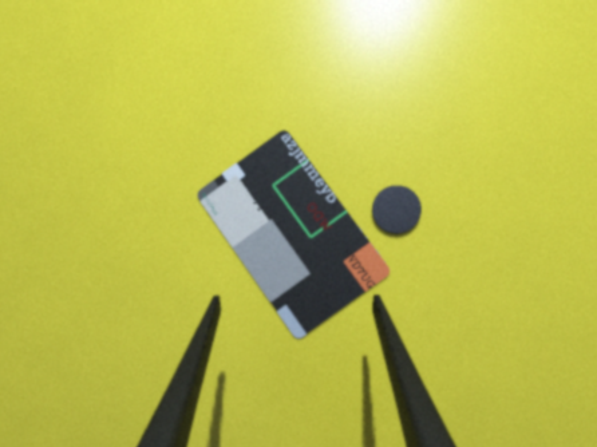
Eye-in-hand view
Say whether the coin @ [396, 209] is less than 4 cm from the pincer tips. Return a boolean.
false
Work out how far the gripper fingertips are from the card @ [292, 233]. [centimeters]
4 cm
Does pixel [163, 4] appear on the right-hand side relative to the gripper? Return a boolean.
false
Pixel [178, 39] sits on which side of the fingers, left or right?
left
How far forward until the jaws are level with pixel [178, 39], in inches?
4 in
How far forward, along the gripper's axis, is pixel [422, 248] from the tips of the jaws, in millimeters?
31 mm
